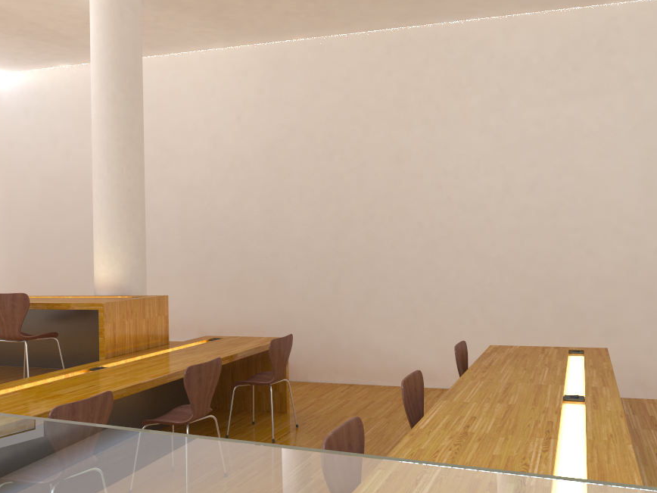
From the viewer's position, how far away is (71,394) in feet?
11.0

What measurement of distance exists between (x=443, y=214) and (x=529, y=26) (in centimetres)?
185

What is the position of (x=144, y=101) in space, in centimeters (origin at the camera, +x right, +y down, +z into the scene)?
(-206, -162, 745)

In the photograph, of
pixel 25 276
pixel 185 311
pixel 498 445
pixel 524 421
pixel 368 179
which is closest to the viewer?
pixel 498 445

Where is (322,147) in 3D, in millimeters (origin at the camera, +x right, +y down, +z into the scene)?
(-65, -993, 6700)

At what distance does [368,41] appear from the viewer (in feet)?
21.4

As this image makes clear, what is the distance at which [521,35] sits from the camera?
237 inches

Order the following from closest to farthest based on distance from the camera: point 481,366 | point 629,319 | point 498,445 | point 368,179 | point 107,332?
point 498,445 < point 481,366 < point 107,332 < point 629,319 < point 368,179

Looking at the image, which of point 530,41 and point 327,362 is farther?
point 327,362

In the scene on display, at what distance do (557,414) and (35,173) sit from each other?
7.06 m

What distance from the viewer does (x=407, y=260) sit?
6393 millimetres

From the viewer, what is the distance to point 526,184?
19.7 feet

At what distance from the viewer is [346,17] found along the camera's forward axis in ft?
20.3

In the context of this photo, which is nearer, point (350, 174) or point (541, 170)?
point (541, 170)

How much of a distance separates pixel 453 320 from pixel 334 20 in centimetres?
301

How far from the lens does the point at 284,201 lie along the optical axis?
684 cm

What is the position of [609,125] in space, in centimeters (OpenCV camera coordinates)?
(241, -104, 577)

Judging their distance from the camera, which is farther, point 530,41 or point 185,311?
point 185,311

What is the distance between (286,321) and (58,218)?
3136 mm

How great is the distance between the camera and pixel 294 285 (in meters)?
6.81

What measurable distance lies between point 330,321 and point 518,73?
115 inches

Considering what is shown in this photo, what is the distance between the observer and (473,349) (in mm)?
6177

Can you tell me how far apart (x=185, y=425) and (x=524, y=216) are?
3397 millimetres
